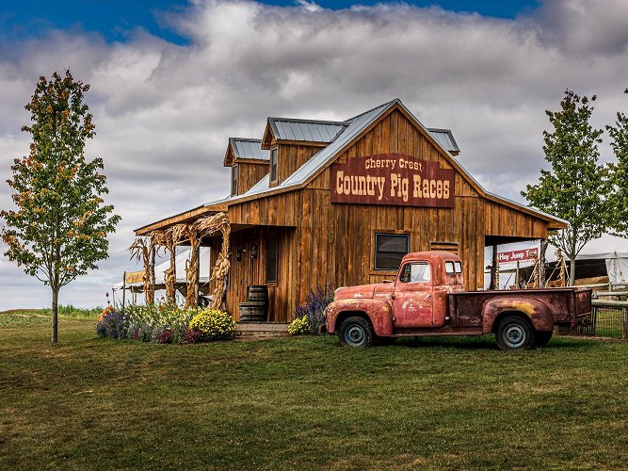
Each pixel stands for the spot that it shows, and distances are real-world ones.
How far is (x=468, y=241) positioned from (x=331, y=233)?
4.69m

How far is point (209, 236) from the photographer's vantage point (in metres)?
36.7

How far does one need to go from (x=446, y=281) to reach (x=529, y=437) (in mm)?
9035

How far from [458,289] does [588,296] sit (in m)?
2.96

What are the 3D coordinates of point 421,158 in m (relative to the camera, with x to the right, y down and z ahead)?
(3.46, -2.47, 28.66)

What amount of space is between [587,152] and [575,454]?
3234 cm

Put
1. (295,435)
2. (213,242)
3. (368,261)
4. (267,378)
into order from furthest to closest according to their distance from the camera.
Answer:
(213,242) → (368,261) → (267,378) → (295,435)

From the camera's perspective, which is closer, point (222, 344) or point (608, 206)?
point (222, 344)

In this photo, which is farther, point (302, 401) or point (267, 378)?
point (267, 378)

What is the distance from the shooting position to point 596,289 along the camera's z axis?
4278 cm

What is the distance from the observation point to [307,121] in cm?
3186

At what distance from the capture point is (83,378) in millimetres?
19538

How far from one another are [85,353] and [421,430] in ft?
44.8

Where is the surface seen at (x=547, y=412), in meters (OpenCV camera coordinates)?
(3.51, 2.66, 13.38)

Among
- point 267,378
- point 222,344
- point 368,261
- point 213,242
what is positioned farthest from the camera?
point 213,242

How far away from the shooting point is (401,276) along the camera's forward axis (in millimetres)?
20994

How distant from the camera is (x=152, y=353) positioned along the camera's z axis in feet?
73.1

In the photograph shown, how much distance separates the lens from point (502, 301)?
64.4ft

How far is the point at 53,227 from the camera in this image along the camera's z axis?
92.6ft

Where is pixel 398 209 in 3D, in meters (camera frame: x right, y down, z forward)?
(2.70, -0.82, 28.29)

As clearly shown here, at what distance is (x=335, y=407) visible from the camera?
47.7 ft

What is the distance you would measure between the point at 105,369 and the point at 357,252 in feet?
32.1

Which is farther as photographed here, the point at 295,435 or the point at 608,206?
the point at 608,206
